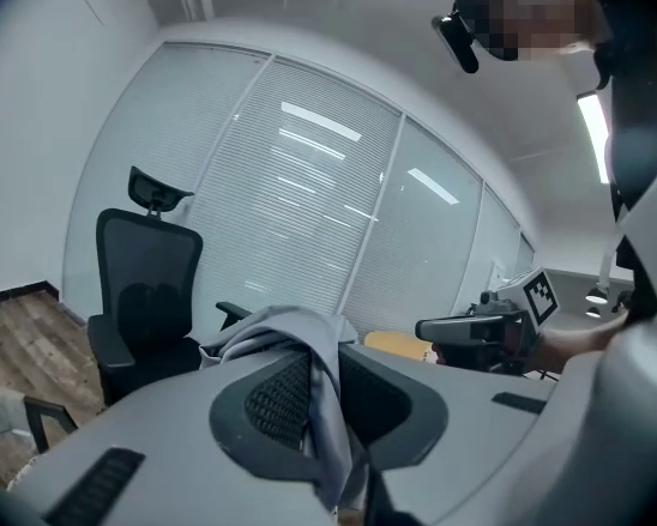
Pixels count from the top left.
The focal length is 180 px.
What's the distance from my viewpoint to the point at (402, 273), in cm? 128.6
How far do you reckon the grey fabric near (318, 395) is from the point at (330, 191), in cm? 113.6
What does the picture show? A wide-angle view from a gripper holding grey cloth in a room with a black mesh chair, glass panels with blinds, and a person at the right using a device with a square black-and-white marker.
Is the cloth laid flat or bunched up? The cloth is bunched up and draped.
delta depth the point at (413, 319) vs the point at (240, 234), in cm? 36.5
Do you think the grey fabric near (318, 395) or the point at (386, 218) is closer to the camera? grey fabric near (318, 395)
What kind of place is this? An office room
